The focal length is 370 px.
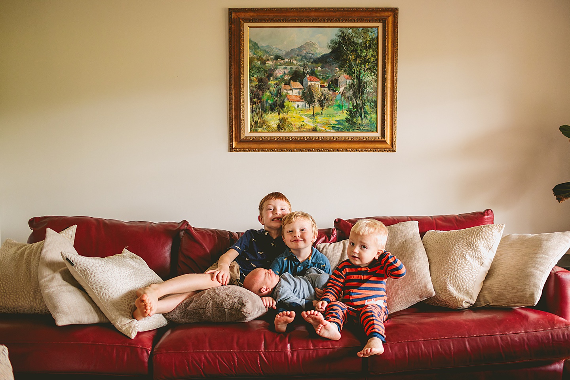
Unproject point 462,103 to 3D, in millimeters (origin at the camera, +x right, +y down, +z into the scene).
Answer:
(1255, -613, 2637)

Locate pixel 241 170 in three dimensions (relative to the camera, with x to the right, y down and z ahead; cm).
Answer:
(-31, -14, 263)

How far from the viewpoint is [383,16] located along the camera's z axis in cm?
257

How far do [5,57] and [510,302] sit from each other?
3424 mm

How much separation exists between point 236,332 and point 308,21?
2059mm

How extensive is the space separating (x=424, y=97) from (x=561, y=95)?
3.21ft

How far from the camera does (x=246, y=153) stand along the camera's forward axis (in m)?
2.63

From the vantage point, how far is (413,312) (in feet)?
6.16

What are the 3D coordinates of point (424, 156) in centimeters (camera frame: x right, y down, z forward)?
(99, -24, 265)

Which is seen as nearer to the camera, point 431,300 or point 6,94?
point 431,300

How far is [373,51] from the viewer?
2.60 metres

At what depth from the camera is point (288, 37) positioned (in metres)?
2.60

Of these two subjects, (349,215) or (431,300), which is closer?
(431,300)

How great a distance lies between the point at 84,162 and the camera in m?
2.62

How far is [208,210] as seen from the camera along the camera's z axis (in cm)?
265

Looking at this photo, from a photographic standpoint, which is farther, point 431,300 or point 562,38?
point 562,38

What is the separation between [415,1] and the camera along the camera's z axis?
8.51ft

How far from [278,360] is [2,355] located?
0.93m

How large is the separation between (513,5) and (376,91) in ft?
3.69

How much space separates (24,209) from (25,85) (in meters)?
0.86

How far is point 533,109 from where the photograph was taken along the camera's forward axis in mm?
2650
